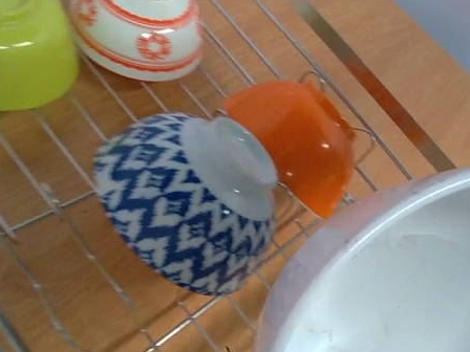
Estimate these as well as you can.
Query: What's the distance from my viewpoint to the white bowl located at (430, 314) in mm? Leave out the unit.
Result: 134
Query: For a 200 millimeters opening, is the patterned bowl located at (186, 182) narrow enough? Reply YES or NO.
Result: YES.
